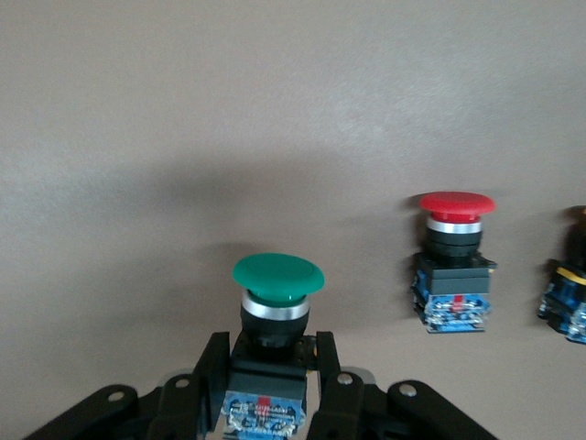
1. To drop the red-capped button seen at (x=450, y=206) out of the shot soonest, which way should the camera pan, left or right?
Left.
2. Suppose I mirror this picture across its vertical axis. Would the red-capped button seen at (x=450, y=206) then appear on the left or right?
Left.
